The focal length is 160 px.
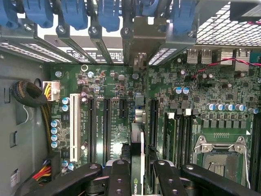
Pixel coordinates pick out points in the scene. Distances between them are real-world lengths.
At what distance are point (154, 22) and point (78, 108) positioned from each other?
0.475ft

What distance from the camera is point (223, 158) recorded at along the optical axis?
0.722 feet

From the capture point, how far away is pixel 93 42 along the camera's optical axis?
0.365ft

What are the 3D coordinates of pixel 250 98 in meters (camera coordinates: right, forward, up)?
(0.164, 0.217, 0.002)

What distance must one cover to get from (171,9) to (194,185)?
3.97 inches

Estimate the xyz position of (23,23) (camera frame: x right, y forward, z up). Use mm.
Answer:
(-65, 97, 47)

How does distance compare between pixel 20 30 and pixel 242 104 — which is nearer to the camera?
pixel 20 30

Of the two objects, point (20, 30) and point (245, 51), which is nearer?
point (20, 30)

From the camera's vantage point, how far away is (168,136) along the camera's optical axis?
0.676ft

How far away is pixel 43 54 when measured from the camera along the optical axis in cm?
15.2

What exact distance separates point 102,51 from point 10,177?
14.6 centimetres

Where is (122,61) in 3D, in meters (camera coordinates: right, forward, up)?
(-0.008, 0.184, 0.044)

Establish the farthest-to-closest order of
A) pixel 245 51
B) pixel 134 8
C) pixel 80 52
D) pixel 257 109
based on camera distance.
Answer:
1. pixel 257 109
2. pixel 245 51
3. pixel 80 52
4. pixel 134 8

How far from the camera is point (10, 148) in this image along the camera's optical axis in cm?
15.0

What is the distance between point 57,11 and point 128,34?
0.044 meters

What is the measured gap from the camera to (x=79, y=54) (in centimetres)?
15.1

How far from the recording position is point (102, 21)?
0.090 meters

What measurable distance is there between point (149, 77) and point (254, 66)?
0.469 feet

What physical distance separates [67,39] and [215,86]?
7.56 inches

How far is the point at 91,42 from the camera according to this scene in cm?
11.5

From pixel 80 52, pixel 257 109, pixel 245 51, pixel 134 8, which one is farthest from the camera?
pixel 257 109

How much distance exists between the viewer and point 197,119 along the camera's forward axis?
0.217 m
